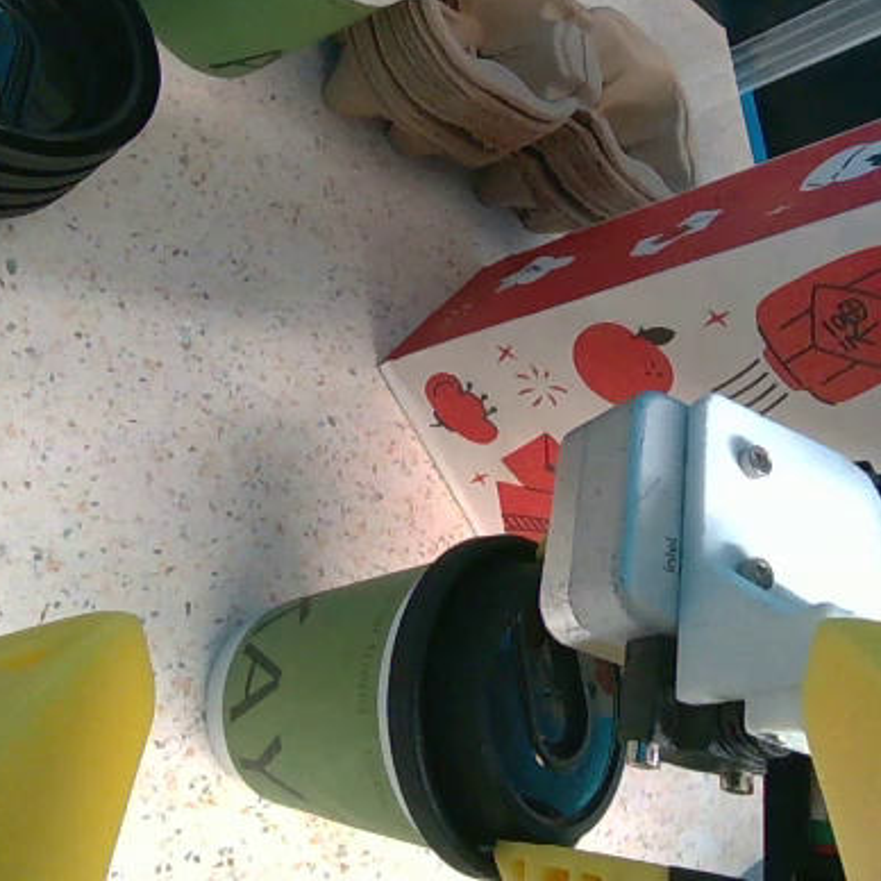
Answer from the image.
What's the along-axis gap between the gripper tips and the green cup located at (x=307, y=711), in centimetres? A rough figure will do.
10
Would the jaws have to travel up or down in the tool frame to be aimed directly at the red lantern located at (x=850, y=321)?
down
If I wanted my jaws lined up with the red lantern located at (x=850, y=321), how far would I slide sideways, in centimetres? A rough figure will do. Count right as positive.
12
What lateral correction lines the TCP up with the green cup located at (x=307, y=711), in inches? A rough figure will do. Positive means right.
-2
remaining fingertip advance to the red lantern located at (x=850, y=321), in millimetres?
191
